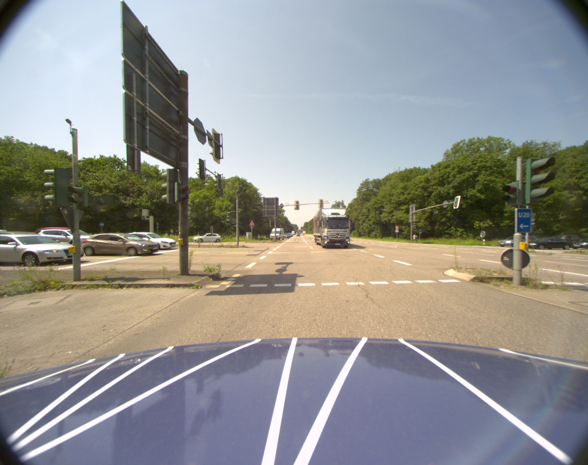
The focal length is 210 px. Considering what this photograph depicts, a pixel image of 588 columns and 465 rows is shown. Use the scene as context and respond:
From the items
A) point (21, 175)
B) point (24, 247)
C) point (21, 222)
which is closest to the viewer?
point (24, 247)

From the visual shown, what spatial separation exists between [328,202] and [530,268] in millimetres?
23377

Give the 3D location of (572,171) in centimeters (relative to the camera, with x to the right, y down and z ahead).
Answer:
(4649, -1061, 3455)

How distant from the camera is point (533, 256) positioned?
15353 millimetres

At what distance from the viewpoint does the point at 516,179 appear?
35884 mm

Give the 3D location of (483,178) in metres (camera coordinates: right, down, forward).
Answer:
(31.18, -9.33, 34.10)

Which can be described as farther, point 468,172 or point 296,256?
point 468,172

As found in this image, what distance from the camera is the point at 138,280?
671 centimetres

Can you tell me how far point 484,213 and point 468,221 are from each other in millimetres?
3182

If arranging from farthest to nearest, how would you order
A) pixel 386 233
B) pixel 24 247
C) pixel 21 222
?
pixel 386 233, pixel 21 222, pixel 24 247

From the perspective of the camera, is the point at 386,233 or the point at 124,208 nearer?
the point at 124,208

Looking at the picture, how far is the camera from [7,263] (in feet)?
30.6

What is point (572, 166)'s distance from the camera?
34.6 meters

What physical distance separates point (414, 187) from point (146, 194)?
5161 cm

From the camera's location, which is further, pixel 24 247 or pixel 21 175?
pixel 21 175

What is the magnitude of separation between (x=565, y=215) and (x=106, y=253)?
217ft

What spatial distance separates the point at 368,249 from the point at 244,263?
11.9 m

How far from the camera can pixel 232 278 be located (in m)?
7.68

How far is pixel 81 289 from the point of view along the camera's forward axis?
5809 mm

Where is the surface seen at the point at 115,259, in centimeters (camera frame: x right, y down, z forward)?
(-1097, 148, 1259)

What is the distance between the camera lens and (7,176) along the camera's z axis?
97.2 ft

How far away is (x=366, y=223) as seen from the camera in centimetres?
6702

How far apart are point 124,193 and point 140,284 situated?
4007 cm
